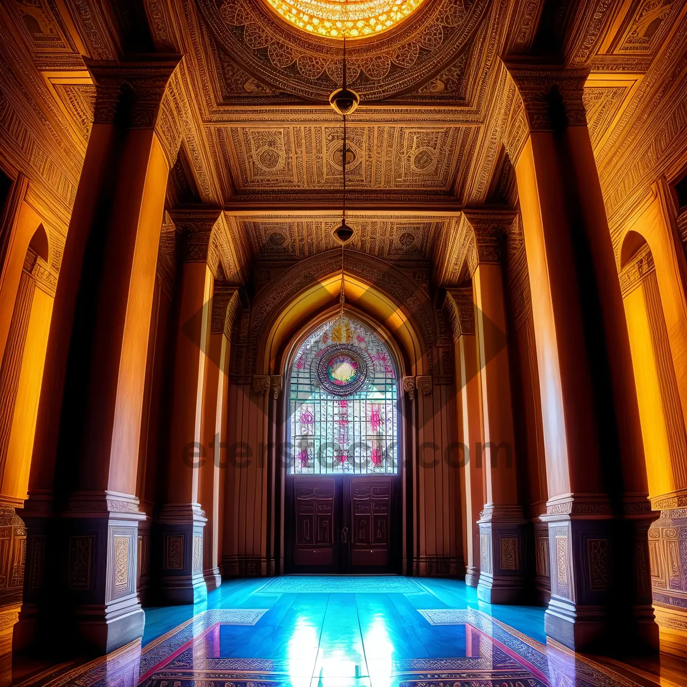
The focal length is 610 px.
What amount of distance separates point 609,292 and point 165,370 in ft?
20.5

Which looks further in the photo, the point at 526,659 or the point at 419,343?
the point at 419,343

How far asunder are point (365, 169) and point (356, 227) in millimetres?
1800

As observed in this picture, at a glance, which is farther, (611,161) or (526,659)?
(611,161)

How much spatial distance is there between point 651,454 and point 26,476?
7262mm

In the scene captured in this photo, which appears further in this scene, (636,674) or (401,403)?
(401,403)

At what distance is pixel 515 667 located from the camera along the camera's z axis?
4262 mm

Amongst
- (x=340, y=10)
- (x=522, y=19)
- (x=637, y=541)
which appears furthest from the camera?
(x=340, y=10)

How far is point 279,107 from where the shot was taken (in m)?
7.69

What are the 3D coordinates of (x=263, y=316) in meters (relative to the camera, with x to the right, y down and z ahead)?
(-1.57, -0.52, 12.07)

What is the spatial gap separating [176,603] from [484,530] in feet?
13.5

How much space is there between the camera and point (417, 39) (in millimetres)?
7062

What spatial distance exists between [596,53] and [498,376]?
4.05m

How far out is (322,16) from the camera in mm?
7250

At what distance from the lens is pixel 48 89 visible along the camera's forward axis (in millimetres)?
6793

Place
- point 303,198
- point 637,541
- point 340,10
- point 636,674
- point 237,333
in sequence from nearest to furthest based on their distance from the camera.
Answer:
point 636,674, point 637,541, point 340,10, point 303,198, point 237,333

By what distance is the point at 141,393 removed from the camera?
5.70 m

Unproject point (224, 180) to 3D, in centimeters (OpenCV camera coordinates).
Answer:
(-175, -241, 908)

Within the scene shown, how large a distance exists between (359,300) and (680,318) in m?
7.66

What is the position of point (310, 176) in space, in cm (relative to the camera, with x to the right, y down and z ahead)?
(-51, -255, 938)

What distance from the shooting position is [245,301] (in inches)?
469

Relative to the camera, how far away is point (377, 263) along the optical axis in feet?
39.5

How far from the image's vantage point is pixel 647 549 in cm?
484
